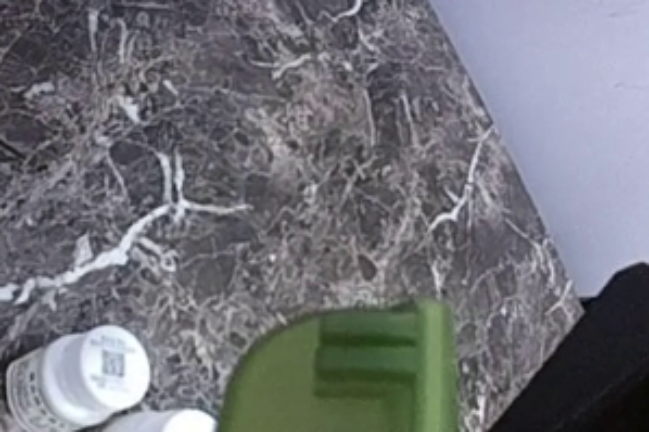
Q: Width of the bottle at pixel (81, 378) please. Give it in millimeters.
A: 27
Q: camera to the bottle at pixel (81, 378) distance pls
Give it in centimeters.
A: 20.4
